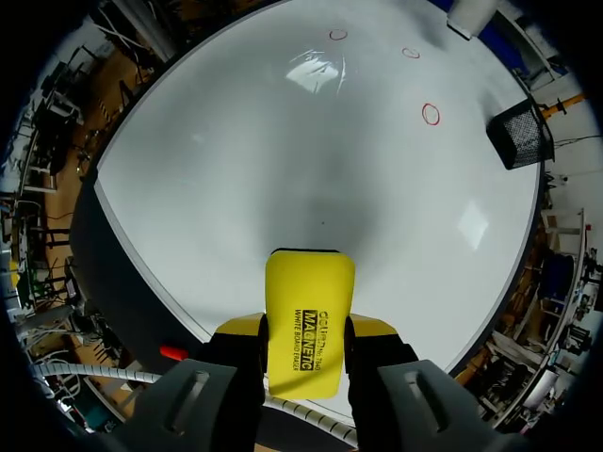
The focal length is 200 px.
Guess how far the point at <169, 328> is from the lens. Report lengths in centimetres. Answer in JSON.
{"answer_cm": 17.1}
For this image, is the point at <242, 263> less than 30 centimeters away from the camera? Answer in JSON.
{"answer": true}
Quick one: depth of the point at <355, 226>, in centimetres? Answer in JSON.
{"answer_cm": 16.8}
